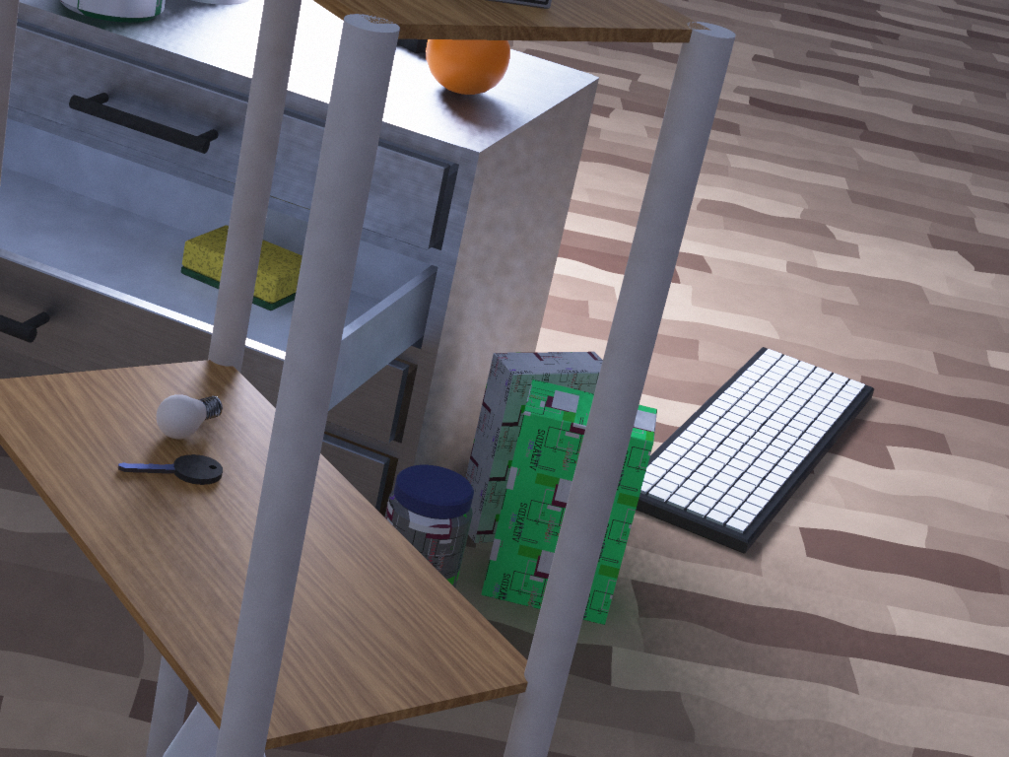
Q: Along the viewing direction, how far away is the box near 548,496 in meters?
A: 1.54 m.
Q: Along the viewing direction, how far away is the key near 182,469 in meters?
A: 1.01 m.
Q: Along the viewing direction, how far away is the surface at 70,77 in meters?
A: 1.56 m.
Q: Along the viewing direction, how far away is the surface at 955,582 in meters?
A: 1.77 m.
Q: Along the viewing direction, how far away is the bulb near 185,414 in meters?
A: 1.04 m.
